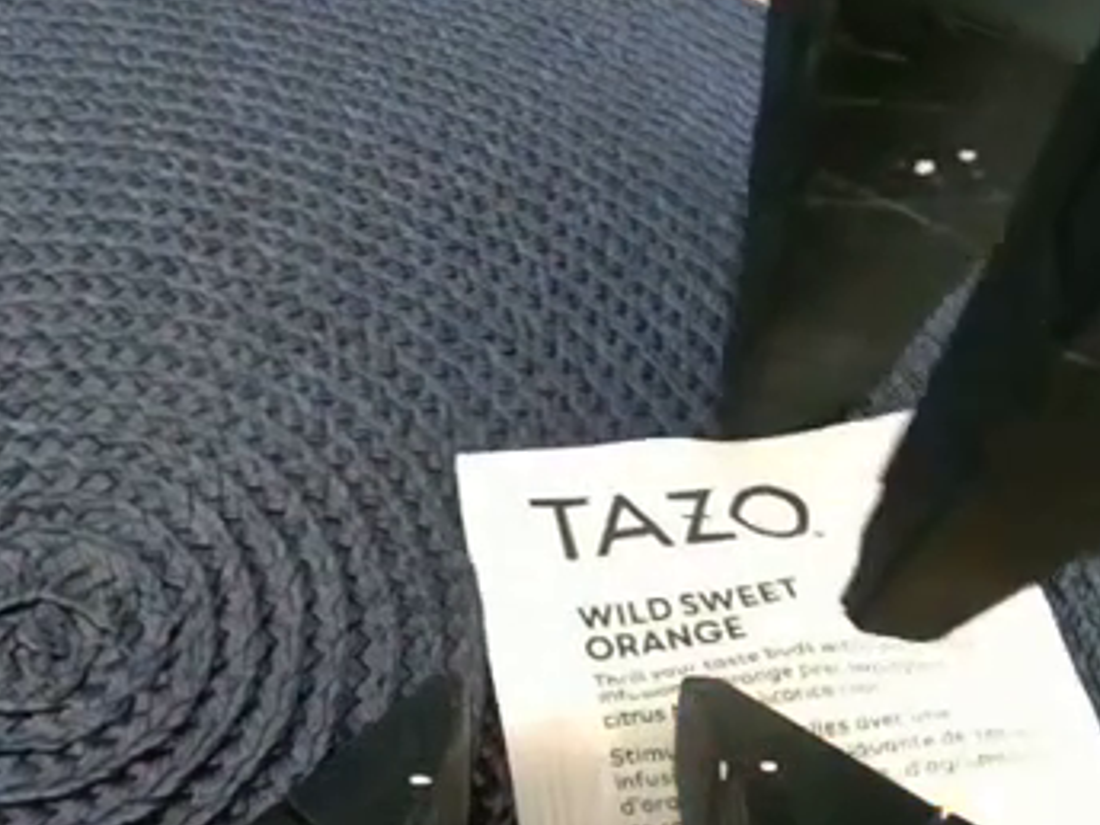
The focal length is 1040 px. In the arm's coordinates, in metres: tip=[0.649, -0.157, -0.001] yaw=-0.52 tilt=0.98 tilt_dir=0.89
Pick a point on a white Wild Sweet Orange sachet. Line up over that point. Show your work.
White Wild Sweet Orange sachet: at (698, 602)
Going straight down, the gripper lands at: (543, 731)
Error right in the picture ≈ 0.019 m
Error up in the picture ≈ 0.018 m
Picture right, in the arm's axes = (cos(yaw), sin(yaw)) = (cos(-0.52), sin(-0.52)) = (0.868, -0.497)
Picture up, in the arm's axes = (-sin(yaw), cos(yaw)) = (0.497, 0.868)
Move = error right · picture right + error up · picture up = 0.019 · (0.868, -0.497) + 0.018 · (0.497, 0.868) = (0.025, 0.006) m
Target = tip + move = (0.649, -0.157) + (0.025, 0.006) = (0.674, -0.151) m
Distance to move = √(0.025² + 0.006²) = 0.026 m
Lined up before moving (within 0.02 m)? 0.026 ≥ 0.02, so no
